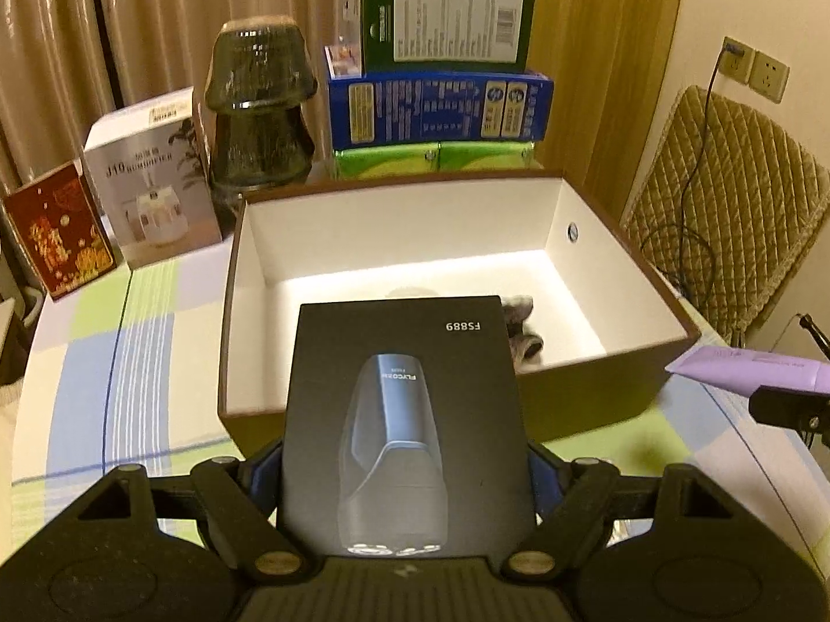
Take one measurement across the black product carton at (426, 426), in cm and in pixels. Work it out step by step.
Real size ≈ 7.4 cm
Opposite edges: (286, 417), (524, 433)
Size in pixels = √((524 − 286)² + (433 − 417)²) = 239 px
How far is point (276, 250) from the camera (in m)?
0.43
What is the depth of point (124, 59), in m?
0.93
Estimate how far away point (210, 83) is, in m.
0.37
